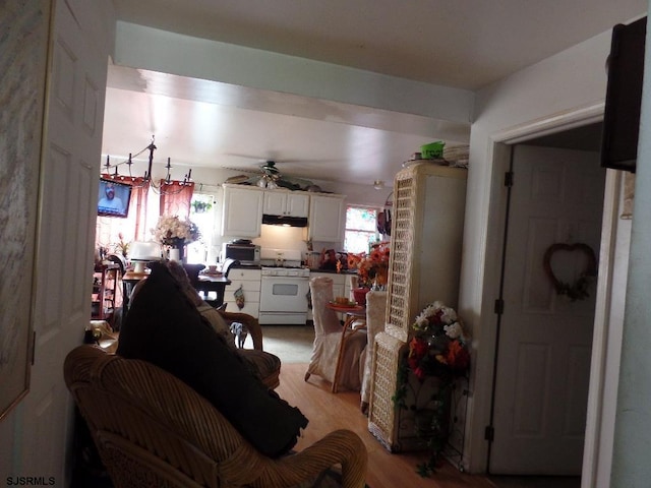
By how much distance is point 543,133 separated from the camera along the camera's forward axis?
7.54 ft

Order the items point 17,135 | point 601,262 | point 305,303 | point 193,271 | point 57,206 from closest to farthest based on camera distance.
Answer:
point 17,135
point 57,206
point 601,262
point 193,271
point 305,303

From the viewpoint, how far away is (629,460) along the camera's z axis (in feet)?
1.67

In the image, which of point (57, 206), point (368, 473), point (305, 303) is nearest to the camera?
point (57, 206)

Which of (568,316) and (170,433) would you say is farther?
(568,316)

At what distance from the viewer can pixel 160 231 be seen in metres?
4.12

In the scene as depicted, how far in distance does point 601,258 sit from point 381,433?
1819mm

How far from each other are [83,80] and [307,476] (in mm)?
1532

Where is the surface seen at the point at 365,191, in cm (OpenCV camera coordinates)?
(71, -92, 759)

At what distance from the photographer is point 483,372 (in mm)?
2615

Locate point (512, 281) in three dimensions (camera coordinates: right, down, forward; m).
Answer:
(1.14, 0.23, 2.63)

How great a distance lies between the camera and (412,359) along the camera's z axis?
8.50 feet

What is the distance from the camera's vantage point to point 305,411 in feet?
11.3

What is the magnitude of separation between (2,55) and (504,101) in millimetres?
2487

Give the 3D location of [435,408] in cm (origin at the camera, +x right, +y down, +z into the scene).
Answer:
(71, 105, 276)

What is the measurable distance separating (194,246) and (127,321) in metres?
5.86

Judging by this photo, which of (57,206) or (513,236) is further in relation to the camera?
(513,236)

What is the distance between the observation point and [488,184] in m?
2.61

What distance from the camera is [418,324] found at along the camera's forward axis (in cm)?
264

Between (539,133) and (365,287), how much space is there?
2399mm

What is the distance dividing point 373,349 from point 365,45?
2.04m

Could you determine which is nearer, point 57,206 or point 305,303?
point 57,206

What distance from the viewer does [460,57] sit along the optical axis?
7.63ft
